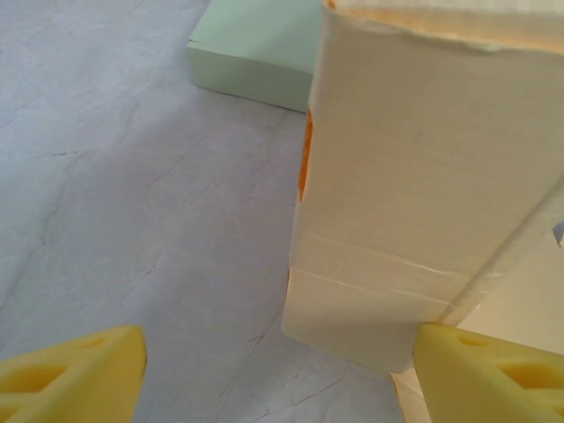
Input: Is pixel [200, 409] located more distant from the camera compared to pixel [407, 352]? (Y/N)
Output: Y
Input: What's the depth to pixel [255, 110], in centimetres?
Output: 27.5
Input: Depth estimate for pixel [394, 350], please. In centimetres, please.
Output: 11.0
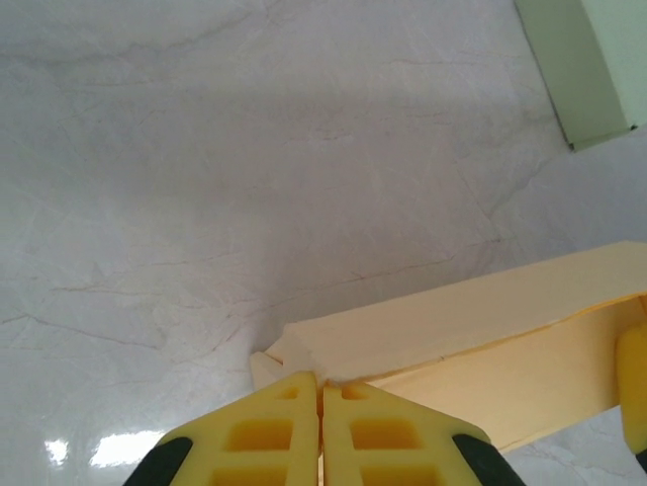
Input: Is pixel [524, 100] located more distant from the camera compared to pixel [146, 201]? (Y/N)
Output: Y
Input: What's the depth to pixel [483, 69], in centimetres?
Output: 24.6
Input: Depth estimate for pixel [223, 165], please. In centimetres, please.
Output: 20.5
